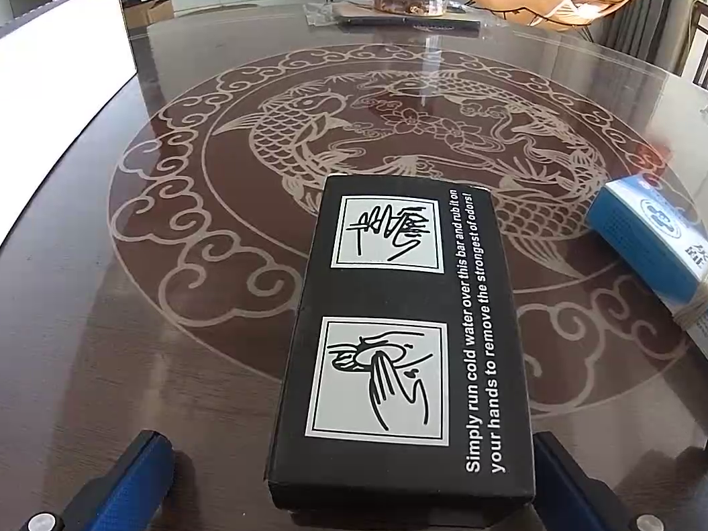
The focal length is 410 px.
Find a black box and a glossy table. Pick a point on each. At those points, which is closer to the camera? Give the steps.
Black box: at (399, 336), depth ≈ 9.4 cm
Glossy table: at (152, 389), depth ≈ 12.4 cm
Comparison: 9.4 < 12.4
Closer: black box
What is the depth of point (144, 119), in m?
0.232
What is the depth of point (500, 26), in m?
0.364
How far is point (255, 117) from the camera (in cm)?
22.1
